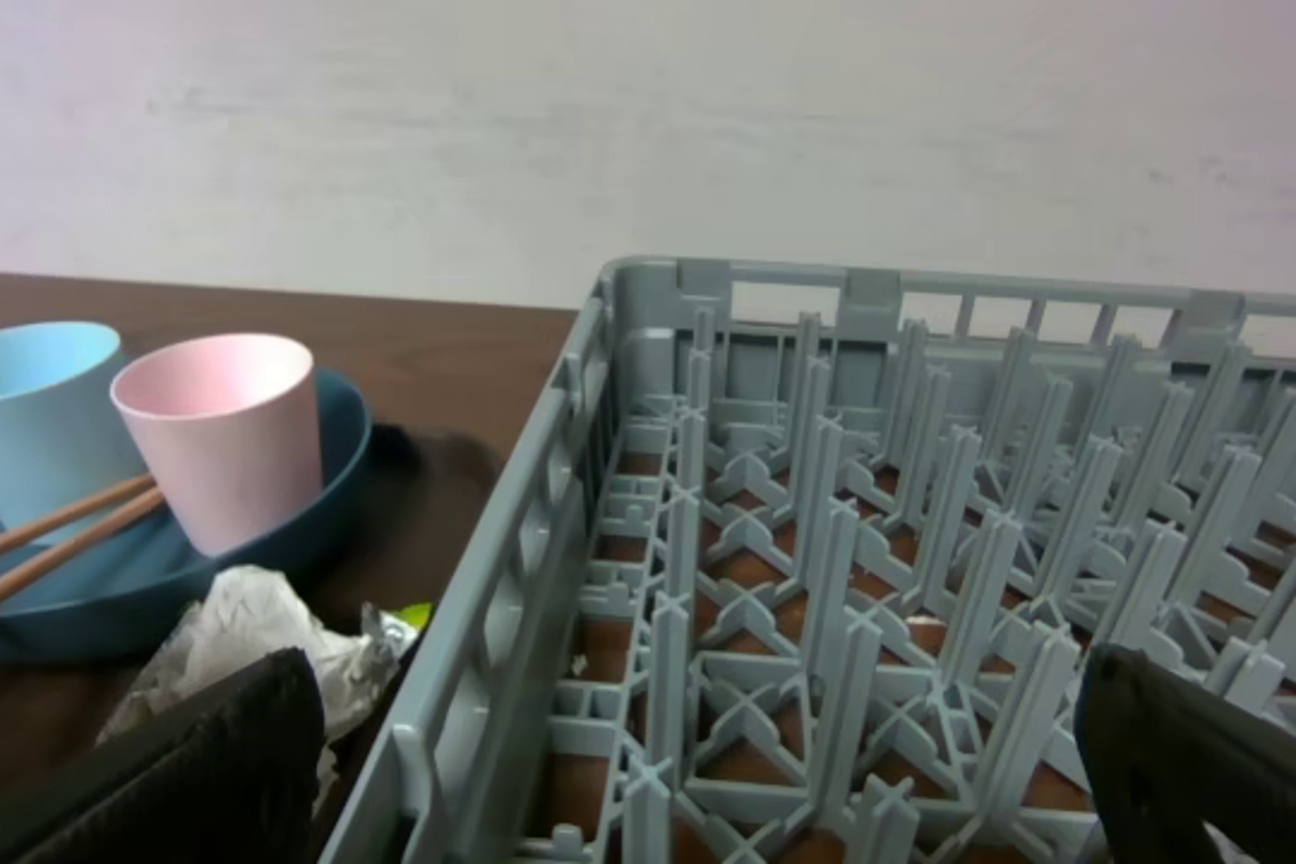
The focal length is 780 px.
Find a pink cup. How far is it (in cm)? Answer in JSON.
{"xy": [248, 430], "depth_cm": 30.3}
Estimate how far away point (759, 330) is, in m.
0.43
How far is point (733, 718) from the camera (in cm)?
26.9
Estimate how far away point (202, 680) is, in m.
0.25
